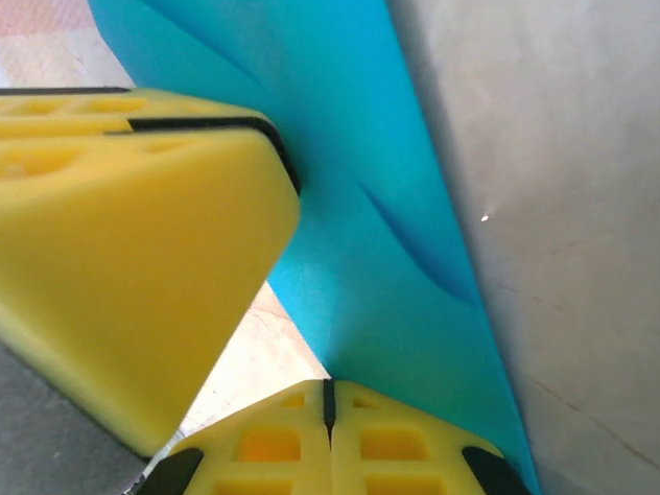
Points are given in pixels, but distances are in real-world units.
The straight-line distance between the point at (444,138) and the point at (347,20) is 0.7 inches.
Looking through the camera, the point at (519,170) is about 1.7 inches away.
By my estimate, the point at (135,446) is 1.9 inches from the camera.
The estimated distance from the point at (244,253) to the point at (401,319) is 1.1 inches.
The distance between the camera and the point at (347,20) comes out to 1.9 inches.
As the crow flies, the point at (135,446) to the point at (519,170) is 2.1 inches.
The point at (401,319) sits 2.6 inches from the camera.
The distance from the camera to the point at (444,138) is 1.9 inches.
